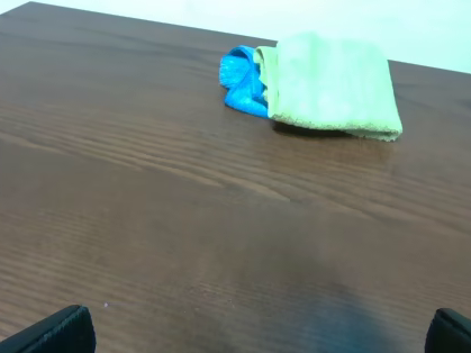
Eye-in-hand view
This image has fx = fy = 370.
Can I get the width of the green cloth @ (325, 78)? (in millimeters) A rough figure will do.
roughly 144mm

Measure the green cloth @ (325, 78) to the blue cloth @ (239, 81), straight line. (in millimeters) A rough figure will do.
roughly 102mm

